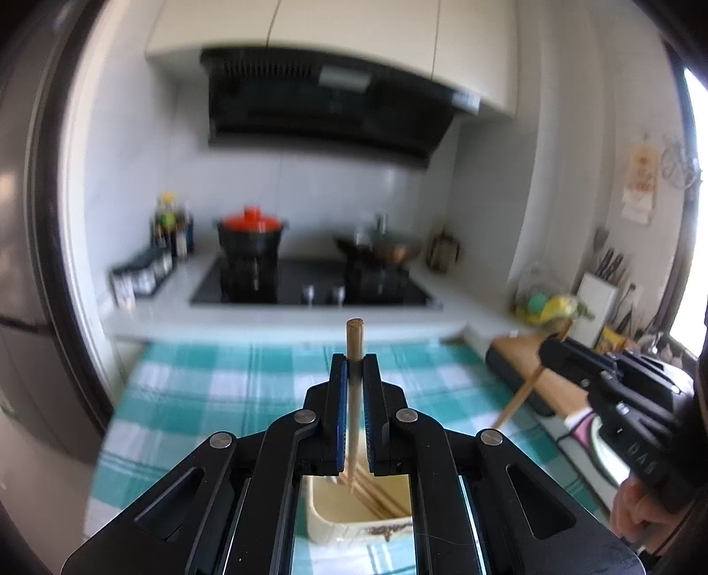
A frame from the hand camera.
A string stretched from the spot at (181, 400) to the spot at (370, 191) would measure 40.5 in.
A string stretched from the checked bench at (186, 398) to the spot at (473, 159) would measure 51.0 in.
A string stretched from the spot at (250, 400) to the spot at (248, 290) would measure 14.6 in.
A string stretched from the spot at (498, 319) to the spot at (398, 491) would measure 27.6 in.
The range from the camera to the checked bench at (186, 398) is 16.8 in.
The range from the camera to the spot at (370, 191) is 43.9 in.
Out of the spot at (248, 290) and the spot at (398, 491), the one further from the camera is the spot at (248, 290).
